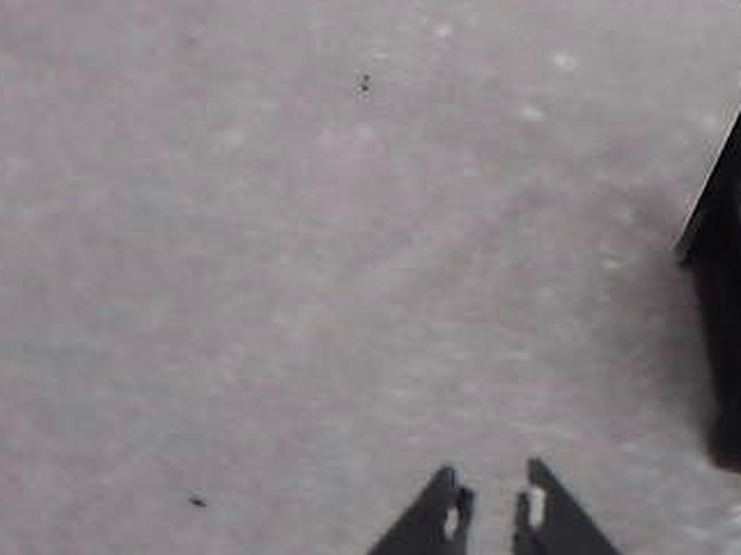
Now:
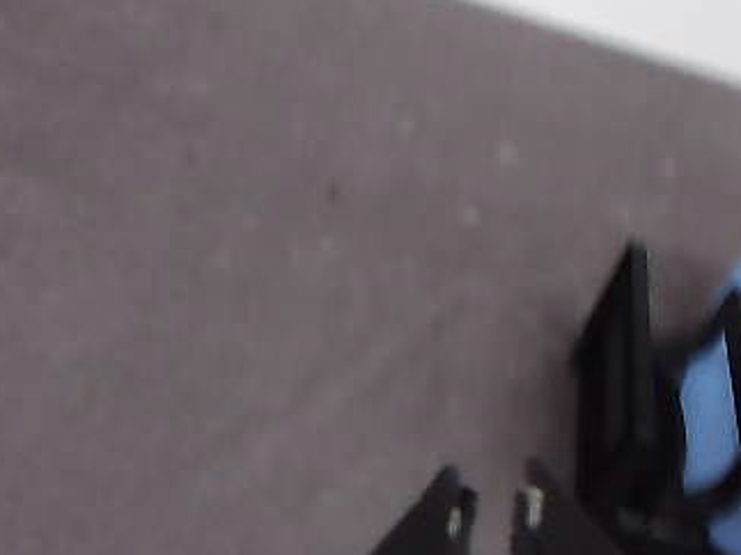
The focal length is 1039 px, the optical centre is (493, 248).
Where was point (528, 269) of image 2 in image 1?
[609, 164]
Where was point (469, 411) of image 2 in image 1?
[563, 301]
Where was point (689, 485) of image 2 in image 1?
out of view
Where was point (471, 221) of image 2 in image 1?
[533, 117]
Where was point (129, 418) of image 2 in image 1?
[118, 293]
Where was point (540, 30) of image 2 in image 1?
out of view
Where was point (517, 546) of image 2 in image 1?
on the gripper
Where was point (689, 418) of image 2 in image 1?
out of view
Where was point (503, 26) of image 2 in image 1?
out of view
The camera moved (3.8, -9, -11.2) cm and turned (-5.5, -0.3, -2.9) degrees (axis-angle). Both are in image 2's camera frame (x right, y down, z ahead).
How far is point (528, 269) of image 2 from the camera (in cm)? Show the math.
In image 1: (609, 164)
Lens distortion: small
With the camera's turn undone = (609, 164) rotated by (5.5, 0.3, 2.9) degrees = (623, 69)
Shift in y = 69 - 269 = -200 px
Pixels from centre = 69 - 248 = -179 px
Depth = (focal length · move down - pixels from centre · move ahead) / shift = (1039 · (-9) - (-179) · (-11.2)) / (-200) = (-9351 - 2004.8) / (-200) = -11355.8 / (-200) = 56.8 cm
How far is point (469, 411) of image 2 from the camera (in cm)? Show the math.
In image 1: (563, 301)
Lens distortion: small
With the camera's turn undone = (563, 301) rotated by (5.5, 0.3, 2.9) degrees = (568, 205)
Shift in y = 205 - 411 = -206 px
Pixels from centre = 205 - 248 = -43 px
Depth = (focal length · move down - pixels from centre · move ahead) / shift = (1039 · (-9) - (-43) · (-11.2)) / (-206) = (-9351 - 481.6) / (-206) = -9832.6 / (-206) = 47.7 cm
